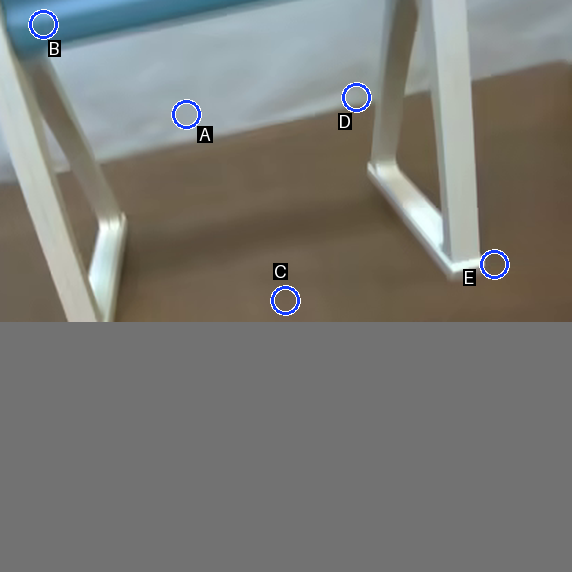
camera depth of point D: 66 centimetres.
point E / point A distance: 41 centimetres.
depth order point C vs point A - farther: Point A.
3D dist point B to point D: 46 centimetres.
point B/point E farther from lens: Point E.
